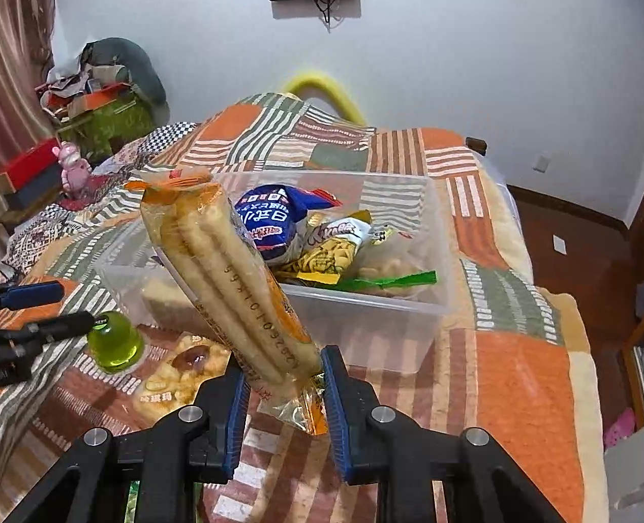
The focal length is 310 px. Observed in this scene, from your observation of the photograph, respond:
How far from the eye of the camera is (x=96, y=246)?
0.35 metres

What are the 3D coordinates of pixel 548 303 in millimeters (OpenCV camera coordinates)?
(215, 35, 236)

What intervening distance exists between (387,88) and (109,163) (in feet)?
4.23

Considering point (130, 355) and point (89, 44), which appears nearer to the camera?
point (130, 355)

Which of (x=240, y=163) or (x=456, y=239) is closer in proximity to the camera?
(x=456, y=239)

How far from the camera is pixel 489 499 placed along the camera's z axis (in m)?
0.04

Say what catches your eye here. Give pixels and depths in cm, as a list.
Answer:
- long biscuit pack [216,268]: 8.3 cm
- jelly cup [114,342]: 19.6 cm
- bin [394,314]: 16.1 cm

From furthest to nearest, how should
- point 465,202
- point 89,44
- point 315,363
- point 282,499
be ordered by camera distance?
1. point 89,44
2. point 465,202
3. point 282,499
4. point 315,363

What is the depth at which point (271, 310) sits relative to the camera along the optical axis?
9.6cm

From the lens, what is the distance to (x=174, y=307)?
0.21 m

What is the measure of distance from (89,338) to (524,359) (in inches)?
13.00

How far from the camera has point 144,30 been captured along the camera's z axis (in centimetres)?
119.5

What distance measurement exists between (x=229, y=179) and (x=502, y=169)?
1652 millimetres

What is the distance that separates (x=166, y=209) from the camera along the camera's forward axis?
0.07 meters

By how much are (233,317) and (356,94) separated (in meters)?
1.55

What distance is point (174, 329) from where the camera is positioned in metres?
0.23

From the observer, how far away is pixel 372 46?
119.9 cm

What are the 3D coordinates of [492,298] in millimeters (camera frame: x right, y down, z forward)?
(145, 28, 237)
